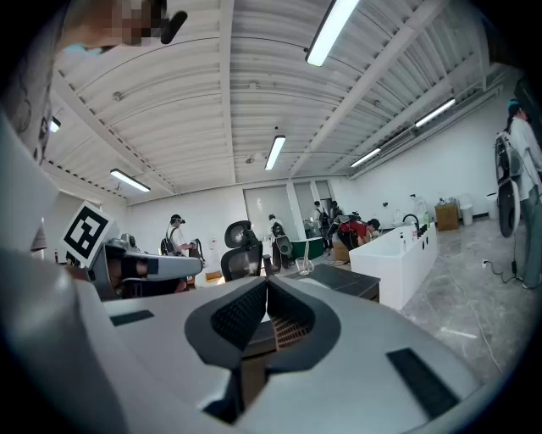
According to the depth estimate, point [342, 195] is 4.54 m from the camera.
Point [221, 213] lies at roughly 3.74 m from the camera.
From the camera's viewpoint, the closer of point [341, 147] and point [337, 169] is point [341, 147].
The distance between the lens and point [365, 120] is 2.08 m.
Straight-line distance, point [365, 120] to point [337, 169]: 2.15 m.
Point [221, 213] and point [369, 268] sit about 3.71 m from each other.
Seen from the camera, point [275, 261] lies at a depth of 2.92 m.
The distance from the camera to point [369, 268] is 1.18 m.
